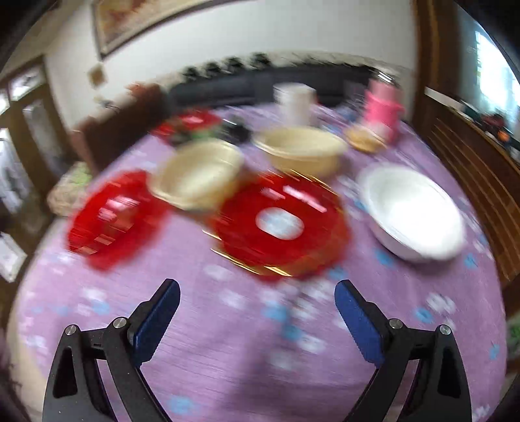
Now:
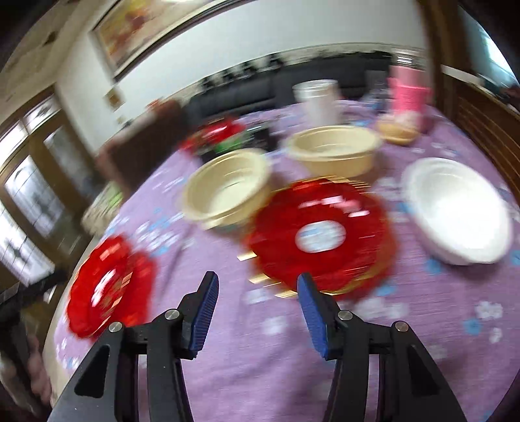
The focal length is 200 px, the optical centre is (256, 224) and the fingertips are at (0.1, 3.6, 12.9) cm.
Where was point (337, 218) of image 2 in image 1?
[298, 210]
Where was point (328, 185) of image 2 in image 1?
[292, 180]
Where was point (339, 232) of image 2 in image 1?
[299, 222]
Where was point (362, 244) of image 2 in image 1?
[319, 233]
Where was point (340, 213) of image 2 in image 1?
[300, 205]
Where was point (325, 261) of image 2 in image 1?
[283, 246]
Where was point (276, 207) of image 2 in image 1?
[243, 196]
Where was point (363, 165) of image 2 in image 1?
[327, 166]
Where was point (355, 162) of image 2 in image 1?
[320, 162]
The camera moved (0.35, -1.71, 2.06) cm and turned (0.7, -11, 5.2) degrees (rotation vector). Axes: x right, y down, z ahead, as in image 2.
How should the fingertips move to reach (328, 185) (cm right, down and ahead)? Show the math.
In image 1: (292, 180)
Lens distortion: too large to triangulate
Estimated depth ≈ 23.7 cm
Right of the camera ≈ 8.9 cm
Down from the camera ≈ -4.9 cm
Offset = (right, down, depth) - fingertips = (8.9, -4.9, 23.7) - (0.1, 3.6, 12.9) = (8.8, -8.5, 10.8) cm
Between the fingers? no
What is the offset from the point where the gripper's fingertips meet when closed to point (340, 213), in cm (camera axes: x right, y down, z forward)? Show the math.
In image 1: (300, 205)
Lens distortion: small
Corrected for the turn = (300, 205) rotated by (-0.7, 11, -5.2) degrees = (340, 200)
Shift in y = 200 - 213 = -13 px
Pixels from centre = 200 - 224 = -24 px
Depth = (focal length × move down - pixels from centre × move ahead) / shift = (200 × (-1.71) - (-24) × 2.06) / (-13) = (-342 - (-49.44)) / (-13) = -292.56 / (-13) = 22.5 cm
Right of the camera ≈ 10.0 cm
Down from the camera ≈ -1.3 cm
Offset = (right, down, depth) - fingertips = (10.0, -1.3, 22.5) - (0.1, 3.6, 12.9) = (9.9, -4.9, 9.6) cm
Between the fingers? no
